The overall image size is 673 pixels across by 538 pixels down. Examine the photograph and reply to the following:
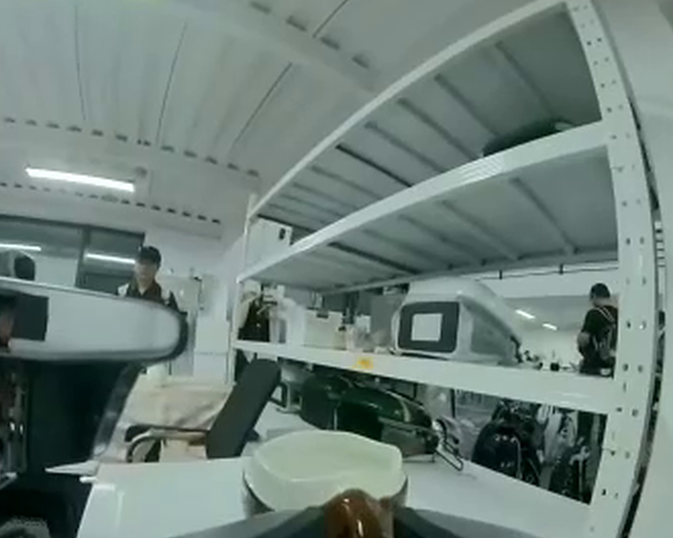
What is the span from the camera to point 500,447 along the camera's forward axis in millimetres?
1051

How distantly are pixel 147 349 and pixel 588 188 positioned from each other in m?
0.796

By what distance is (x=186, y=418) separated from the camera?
4.133ft

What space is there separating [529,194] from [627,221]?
333mm

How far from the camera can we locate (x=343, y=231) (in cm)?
99.8

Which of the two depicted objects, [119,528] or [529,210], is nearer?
[119,528]

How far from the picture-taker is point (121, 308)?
0.120m

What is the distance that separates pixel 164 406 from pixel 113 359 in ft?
4.709

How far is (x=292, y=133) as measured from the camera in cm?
282.7

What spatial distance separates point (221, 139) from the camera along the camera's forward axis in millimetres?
2959

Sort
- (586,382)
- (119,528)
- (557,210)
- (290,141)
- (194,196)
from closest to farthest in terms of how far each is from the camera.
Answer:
(119,528) < (586,382) < (557,210) < (290,141) < (194,196)

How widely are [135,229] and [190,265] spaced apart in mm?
1035

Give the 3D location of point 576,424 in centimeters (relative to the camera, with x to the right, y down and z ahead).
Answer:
(176.6, 104.4, 165.9)

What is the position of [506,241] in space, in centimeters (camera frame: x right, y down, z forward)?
(55.2, -11.3, 94.8)

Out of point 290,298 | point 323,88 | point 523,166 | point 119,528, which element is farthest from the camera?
point 290,298

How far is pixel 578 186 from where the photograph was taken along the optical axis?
0.575 m

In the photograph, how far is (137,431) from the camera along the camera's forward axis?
950 mm

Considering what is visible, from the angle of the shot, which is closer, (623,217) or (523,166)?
(623,217)

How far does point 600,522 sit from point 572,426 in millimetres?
2105

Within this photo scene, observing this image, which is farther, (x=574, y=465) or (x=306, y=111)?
(x=306, y=111)

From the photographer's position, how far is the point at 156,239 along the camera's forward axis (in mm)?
4645

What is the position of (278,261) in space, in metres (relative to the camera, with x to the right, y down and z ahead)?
(-0.265, -0.036, 1.435)

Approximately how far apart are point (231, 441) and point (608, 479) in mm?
883
